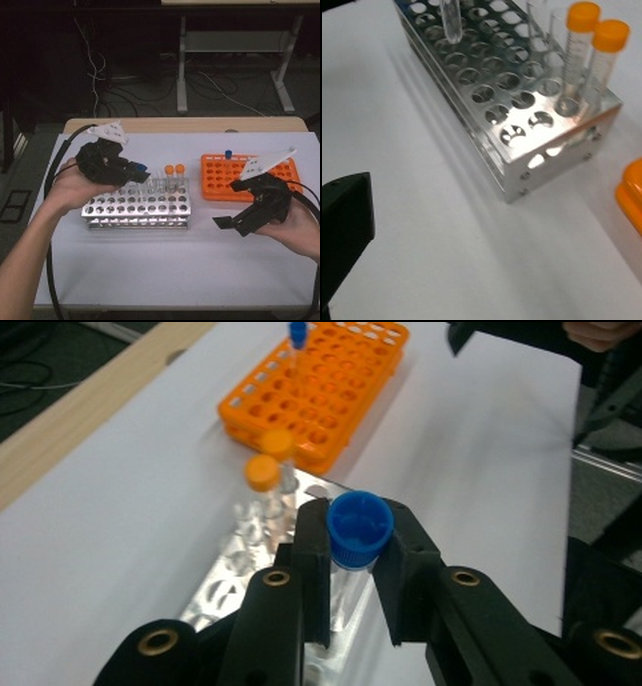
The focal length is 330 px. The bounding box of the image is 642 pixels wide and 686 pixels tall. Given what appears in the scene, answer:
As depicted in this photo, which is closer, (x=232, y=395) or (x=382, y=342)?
(x=232, y=395)

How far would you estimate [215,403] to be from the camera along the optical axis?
1.287 feet

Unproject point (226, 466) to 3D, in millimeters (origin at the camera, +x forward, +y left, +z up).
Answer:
(347, 100, 39)

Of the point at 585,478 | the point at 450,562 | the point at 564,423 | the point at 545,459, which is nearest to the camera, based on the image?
the point at 450,562

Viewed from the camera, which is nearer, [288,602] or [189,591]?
[288,602]

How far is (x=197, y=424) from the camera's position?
1.228 ft

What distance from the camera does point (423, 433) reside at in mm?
386

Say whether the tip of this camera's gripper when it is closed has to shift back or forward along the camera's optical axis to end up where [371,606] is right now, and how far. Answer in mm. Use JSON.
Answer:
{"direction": "forward", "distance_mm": 169}

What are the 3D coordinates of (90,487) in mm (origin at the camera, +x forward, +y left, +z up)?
(325, 230, 16)

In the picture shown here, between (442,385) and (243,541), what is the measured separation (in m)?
0.347

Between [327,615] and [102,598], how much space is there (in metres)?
0.271

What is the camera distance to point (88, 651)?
0.252 m

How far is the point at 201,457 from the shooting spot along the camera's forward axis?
351 millimetres

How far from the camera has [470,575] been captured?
0.072 metres

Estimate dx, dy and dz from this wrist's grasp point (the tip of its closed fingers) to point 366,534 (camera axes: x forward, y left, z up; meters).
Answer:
(-0.018, -0.004, -0.001)

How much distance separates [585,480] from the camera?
1.194 metres

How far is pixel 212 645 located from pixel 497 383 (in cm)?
49.2

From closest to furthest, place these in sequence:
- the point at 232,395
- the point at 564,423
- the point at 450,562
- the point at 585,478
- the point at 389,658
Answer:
1. the point at 389,658
2. the point at 450,562
3. the point at 232,395
4. the point at 564,423
5. the point at 585,478

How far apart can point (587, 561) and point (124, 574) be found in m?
0.541

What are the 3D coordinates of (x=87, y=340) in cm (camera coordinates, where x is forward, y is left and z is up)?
(147.0, 105.6, 73.5)

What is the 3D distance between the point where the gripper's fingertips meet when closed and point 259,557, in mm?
123

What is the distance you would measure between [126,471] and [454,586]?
35.6cm

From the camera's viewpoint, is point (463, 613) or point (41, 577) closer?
point (463, 613)

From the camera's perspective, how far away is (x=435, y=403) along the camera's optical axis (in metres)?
0.412

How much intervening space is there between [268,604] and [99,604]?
0.277 m

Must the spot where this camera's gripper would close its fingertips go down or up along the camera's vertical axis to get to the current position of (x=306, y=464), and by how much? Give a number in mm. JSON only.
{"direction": "up", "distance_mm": 47}

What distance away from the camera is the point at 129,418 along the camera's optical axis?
37.3 centimetres
